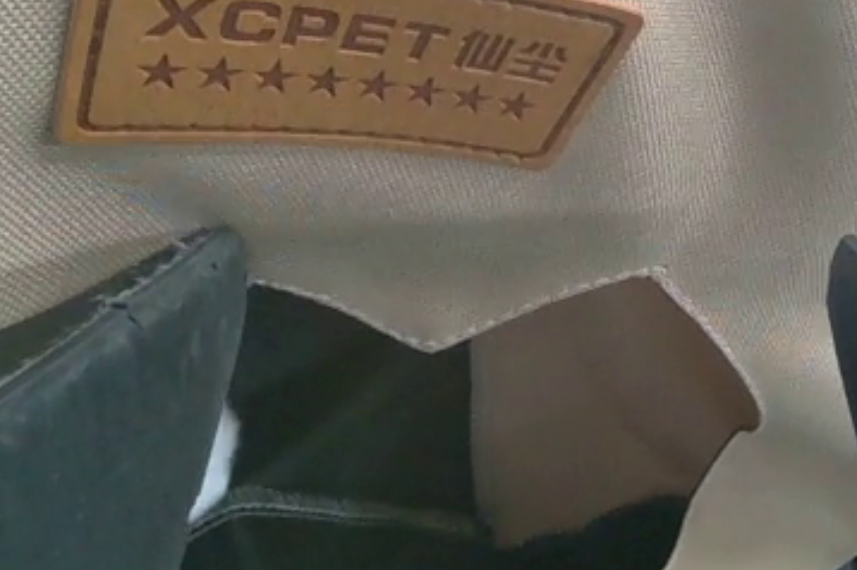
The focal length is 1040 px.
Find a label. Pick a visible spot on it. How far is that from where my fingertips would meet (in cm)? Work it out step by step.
Where the fingertips would meet: pixel (532, 256), depth ≈ 14.9 cm
Label: pixel (331, 44), depth ≈ 12.9 cm
Forward = object depth - fingertip depth = 12.9 - 14.9 = -2.0 cm
Right of the fingertips ≈ -2.5 cm
Down from the fingertips ≈ -2.9 cm
Total distance = √(forward² + right² + down²) = √((-2.0)² + (-2.5)² + (-2.9)²) = 4.3 cm
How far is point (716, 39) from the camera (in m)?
0.157
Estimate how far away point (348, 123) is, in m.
0.138
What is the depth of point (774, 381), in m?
0.184
